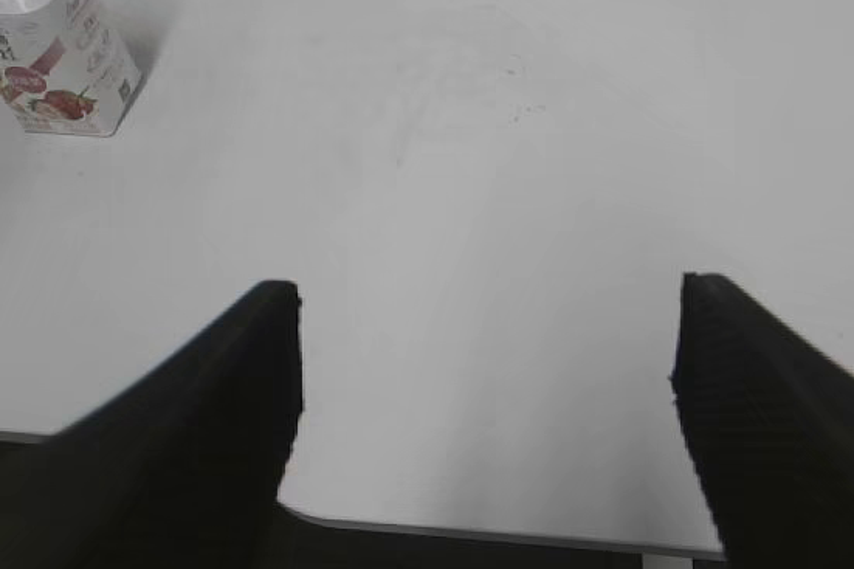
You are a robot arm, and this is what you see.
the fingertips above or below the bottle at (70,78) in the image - below
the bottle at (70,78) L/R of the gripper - left
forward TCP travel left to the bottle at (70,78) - 299 millimeters
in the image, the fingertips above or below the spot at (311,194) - below
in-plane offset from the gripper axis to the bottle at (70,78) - left by 218 millimeters and down by 49 millimeters
